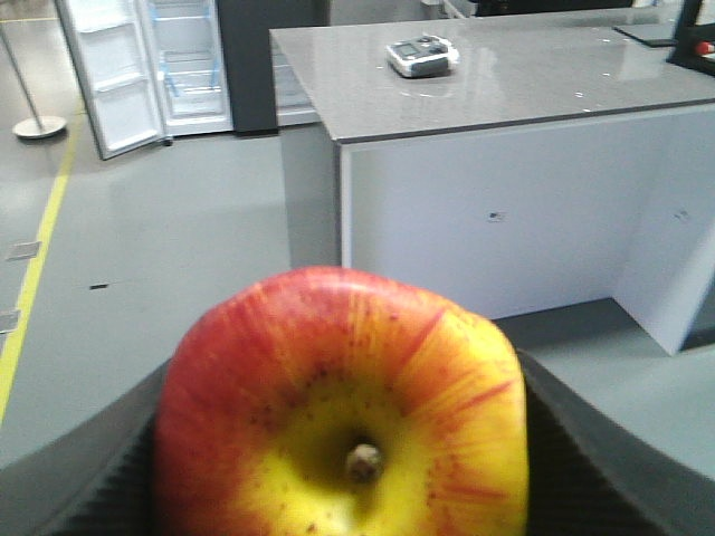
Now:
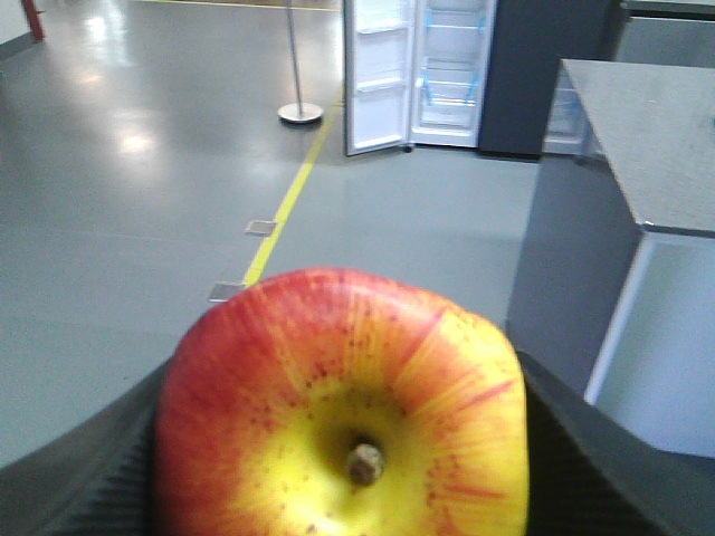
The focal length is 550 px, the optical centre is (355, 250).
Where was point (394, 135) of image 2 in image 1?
[149, 131]
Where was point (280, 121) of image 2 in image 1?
[19, 139]
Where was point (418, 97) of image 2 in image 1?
[163, 90]
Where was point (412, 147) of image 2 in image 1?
[171, 140]
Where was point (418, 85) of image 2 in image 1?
[160, 78]
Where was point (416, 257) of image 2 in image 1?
[198, 240]
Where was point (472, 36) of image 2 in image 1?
[200, 25]
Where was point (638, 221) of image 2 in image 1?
[334, 138]
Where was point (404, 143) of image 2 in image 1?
[162, 137]
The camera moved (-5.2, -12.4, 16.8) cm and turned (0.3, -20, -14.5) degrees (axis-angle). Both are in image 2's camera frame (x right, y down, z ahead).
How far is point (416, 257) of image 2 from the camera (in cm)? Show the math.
Match in image 1: (198, 240)
Lens distortion: small
Without the rotation = (198, 240) rotated by (-0.3, 20, 14.5) degrees = (399, 229)
Parallax in y = 229 - 257 = -28 px
Pixels from centre = 229 - 250 = -21 px
Depth = (focal length × move down - pixels from centre × move ahead) / parallax = (550 × (-12.4) - (-21) × 16.8) / (-28) = (-6820 - (-352.8)) / (-28) = -6467.2 / (-28) = 231.0 cm
